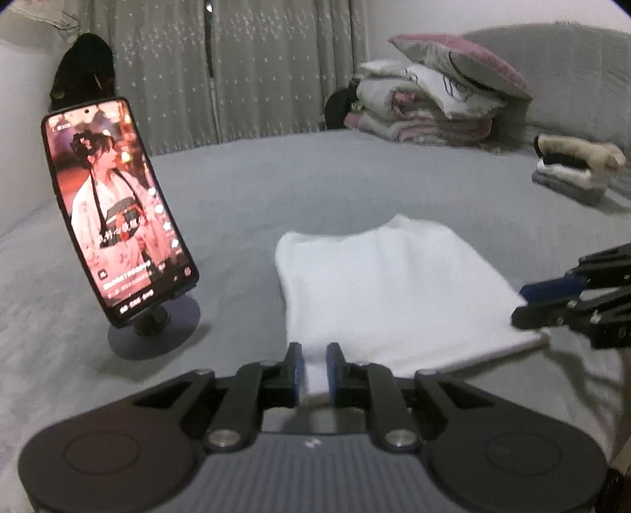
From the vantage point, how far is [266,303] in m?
0.24

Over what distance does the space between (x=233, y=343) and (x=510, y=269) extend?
0.26m

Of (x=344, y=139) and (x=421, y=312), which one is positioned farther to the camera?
(x=344, y=139)

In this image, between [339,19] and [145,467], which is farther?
[339,19]

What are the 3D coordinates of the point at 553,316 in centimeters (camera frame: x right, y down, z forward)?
(16.9, 3.9, 16.2)

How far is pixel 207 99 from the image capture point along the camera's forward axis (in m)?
2.08

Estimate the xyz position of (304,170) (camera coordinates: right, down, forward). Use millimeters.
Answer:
(-24, -190, 652)

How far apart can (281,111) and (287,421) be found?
8.265ft

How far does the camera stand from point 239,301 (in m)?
0.24

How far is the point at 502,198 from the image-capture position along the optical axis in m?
0.47

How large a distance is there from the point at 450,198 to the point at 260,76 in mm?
2243

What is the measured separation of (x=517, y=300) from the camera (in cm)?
20.8

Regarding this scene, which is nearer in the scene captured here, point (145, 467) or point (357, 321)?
point (145, 467)

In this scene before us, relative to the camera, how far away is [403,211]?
40.1 centimetres

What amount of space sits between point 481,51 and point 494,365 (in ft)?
3.67

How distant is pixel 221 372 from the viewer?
0.562ft

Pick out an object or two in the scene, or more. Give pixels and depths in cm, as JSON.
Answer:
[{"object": "folded white garment", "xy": [390, 285], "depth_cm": 23.1}, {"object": "grey bed", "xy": [243, 188], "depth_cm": 54.5}, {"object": "round stand", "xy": [184, 322], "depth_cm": 21.8}]

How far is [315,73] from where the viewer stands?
2.20 meters
